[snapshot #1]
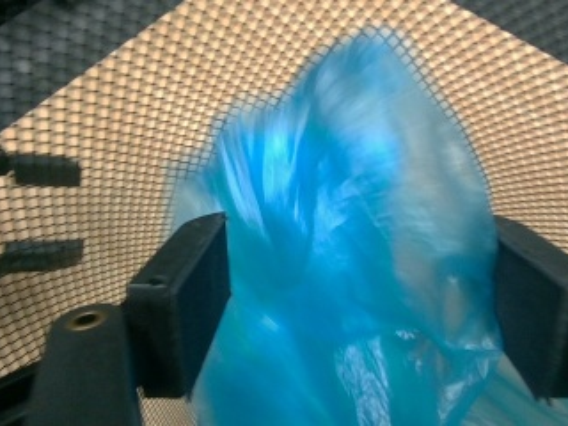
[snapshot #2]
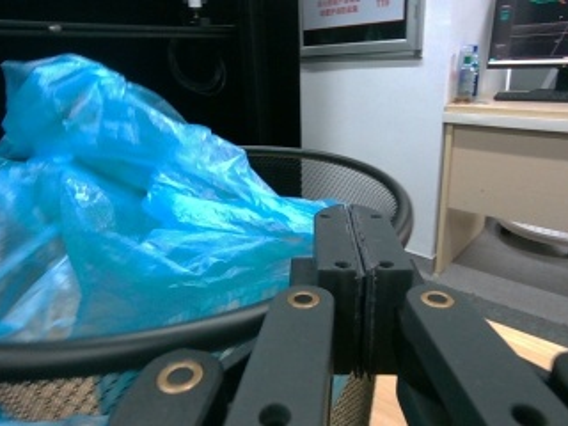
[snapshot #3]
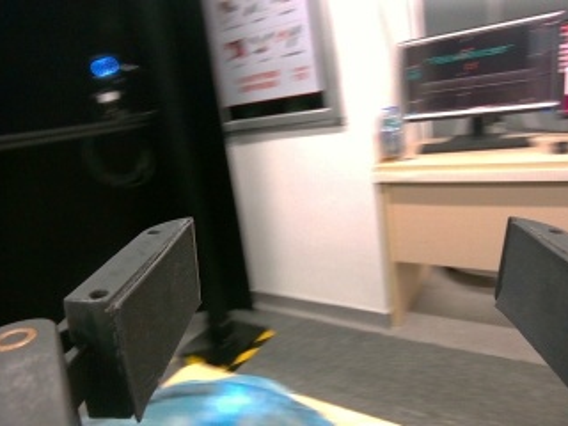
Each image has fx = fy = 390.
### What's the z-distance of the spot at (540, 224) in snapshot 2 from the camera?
about 1.313 meters

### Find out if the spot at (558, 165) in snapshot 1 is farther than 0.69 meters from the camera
no

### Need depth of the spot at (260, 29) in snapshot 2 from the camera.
about 1.546 meters

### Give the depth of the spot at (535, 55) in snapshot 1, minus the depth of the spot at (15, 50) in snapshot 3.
-0.869 meters

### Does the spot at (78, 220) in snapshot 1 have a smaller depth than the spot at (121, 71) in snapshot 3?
yes

